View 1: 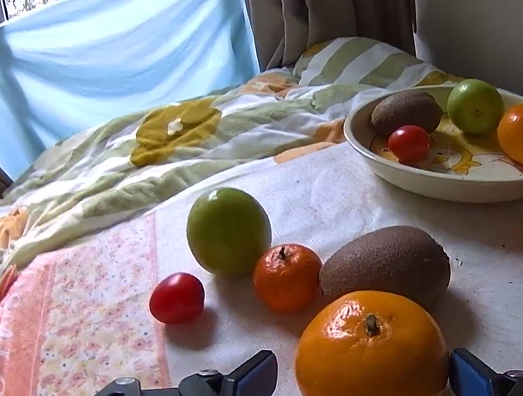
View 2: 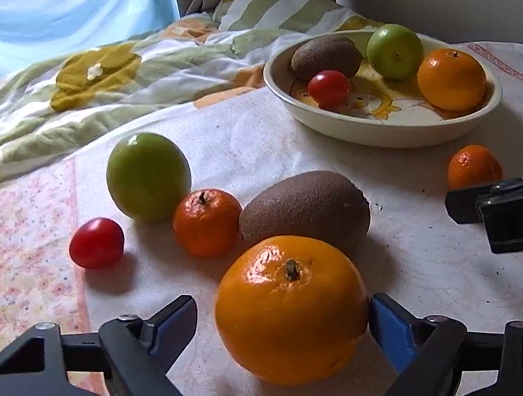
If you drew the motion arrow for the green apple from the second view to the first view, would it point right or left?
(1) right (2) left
(1) right

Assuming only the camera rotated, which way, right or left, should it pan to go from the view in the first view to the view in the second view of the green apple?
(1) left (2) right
(2) right

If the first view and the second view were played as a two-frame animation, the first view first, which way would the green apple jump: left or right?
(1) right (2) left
(2) left

